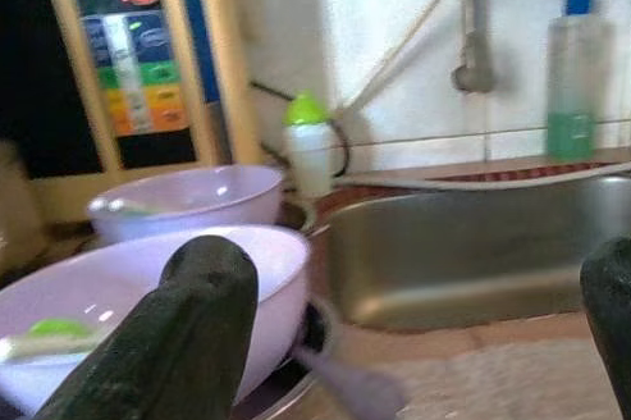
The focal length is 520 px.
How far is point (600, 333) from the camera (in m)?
0.094
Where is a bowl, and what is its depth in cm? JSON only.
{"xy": [186, 200], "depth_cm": 43.2}
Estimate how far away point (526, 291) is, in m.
0.630
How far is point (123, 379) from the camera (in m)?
0.061
